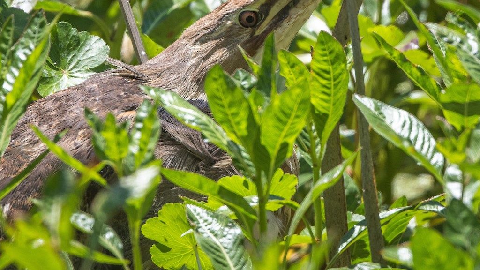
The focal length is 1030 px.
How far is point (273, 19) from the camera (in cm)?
73.1
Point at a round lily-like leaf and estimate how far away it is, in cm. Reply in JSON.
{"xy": [71, 58], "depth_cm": 65.2}
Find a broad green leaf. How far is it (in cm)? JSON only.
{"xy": [327, 84], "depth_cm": 50.6}
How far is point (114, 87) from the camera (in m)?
0.677
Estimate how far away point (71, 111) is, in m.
0.650
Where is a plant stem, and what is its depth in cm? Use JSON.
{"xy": [315, 179], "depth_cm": 51.8}
